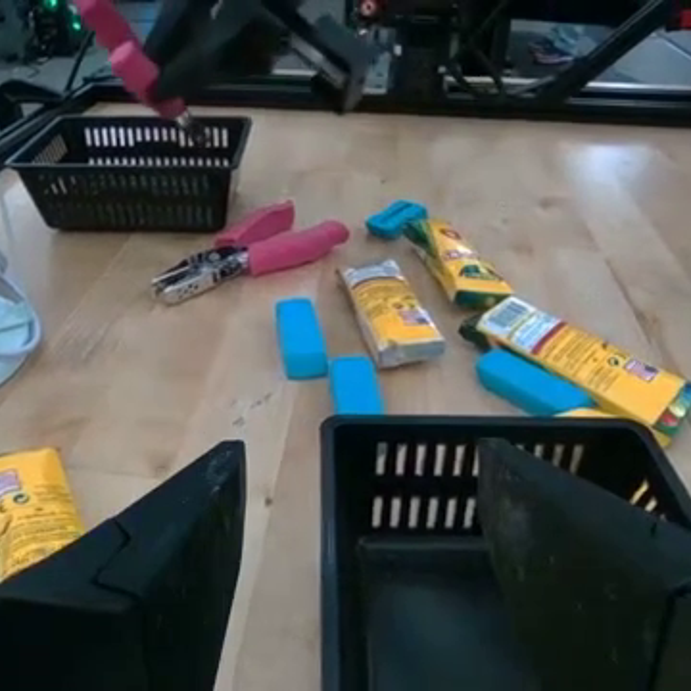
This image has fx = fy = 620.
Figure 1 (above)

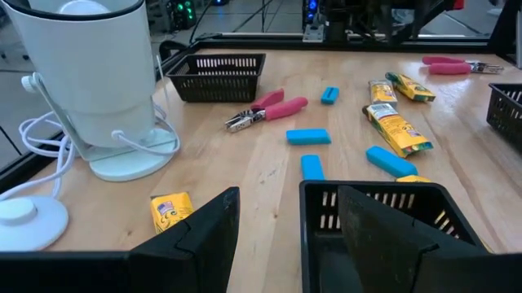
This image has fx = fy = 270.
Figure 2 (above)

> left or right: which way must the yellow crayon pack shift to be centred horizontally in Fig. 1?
left
